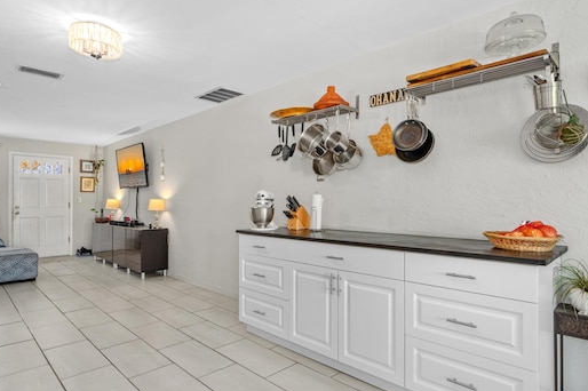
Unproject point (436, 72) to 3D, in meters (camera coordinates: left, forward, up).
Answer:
(-0.88, 2.19, 0.76)

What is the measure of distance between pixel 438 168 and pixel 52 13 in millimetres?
2773

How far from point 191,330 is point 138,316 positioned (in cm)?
76

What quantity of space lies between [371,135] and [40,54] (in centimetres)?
283

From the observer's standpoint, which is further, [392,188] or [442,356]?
[392,188]

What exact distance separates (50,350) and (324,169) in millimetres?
2640

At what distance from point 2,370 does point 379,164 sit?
307cm

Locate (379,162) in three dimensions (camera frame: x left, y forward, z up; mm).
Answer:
(-674, 2792, 257)

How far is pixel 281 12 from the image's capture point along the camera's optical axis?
2.32 m

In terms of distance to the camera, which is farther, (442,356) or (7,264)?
(7,264)

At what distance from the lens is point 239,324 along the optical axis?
3333 millimetres

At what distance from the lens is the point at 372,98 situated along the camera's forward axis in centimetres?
284

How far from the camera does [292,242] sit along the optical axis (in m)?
2.66

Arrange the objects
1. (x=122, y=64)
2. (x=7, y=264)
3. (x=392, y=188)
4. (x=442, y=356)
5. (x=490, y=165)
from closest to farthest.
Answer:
(x=442, y=356), (x=490, y=165), (x=392, y=188), (x=122, y=64), (x=7, y=264)

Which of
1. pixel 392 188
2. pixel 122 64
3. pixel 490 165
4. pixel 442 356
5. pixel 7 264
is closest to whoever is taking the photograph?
pixel 442 356

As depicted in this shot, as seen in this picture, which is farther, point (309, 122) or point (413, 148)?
point (309, 122)

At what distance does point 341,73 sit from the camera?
309cm

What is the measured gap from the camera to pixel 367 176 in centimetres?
286

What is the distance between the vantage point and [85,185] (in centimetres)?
770

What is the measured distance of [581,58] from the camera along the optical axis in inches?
76.1

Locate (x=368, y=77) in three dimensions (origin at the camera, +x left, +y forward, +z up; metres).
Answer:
(-0.61, 2.88, 0.96)

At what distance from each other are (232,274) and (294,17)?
294cm

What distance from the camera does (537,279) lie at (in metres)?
1.59
